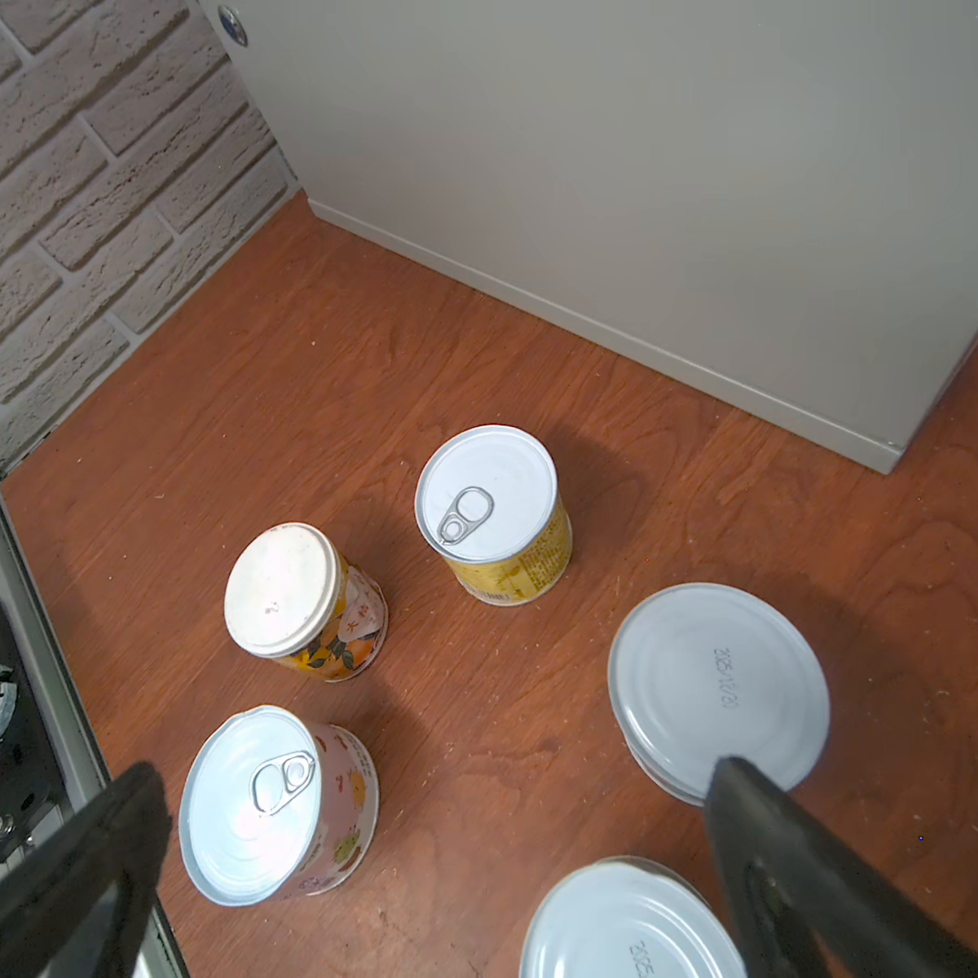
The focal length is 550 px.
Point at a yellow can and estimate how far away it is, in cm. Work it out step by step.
Position in the image: (491, 514)
Edges: (468, 430), (516, 604)
Span in the image = sqrt((516 - 468)**2 + (604 - 430)**2) = 180 px
Real span ~ 9.3 cm
Distance from the camera = focal length * real span / span in the image = 550 * 9.3 / 180 = 28.4 cm
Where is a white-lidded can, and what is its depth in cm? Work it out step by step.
Position in the image: (714, 667)
Edges: (613, 708), (822, 672)
Span in the image = sqrt((822 - 613)**2 + (708 - 672)**2) = 212 px
Real span ~ 7.5 cm
Distance from the camera = focal length * real span / span in the image = 550 * 7.5 / 212 = 19.5 cm
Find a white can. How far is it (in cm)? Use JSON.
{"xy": [622, 922], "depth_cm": 18.6}
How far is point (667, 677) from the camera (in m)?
0.216
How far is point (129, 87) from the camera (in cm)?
54.2
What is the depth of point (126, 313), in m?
0.637
